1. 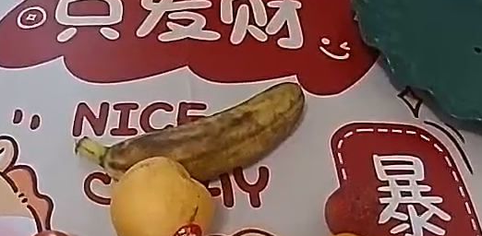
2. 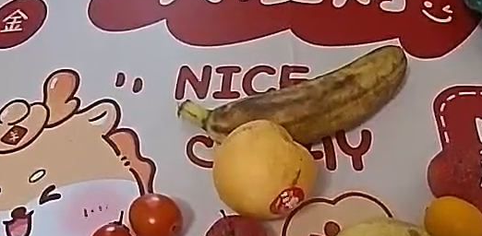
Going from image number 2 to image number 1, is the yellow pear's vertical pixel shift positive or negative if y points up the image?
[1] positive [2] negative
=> [2] negative
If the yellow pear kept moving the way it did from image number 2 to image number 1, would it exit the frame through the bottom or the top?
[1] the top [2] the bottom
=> [2] the bottom
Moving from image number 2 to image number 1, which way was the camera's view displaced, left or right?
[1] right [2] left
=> [1] right
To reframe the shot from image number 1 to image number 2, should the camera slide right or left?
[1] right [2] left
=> [2] left
